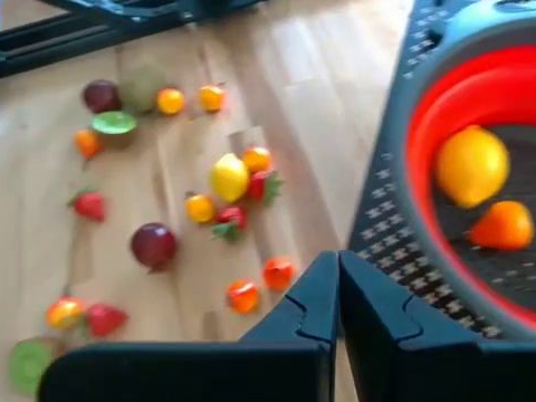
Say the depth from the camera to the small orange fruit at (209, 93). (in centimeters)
It's about 45.8 cm away.

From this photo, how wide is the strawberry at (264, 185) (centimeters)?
3.3 cm or so.

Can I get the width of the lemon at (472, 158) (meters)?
0.046 m wide.

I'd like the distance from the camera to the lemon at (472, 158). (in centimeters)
It's 22.2 cm away.

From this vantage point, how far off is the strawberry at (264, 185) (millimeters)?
About 395 mm from the camera.

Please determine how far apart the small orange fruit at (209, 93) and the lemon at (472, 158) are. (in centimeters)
Close to 34.5 cm.

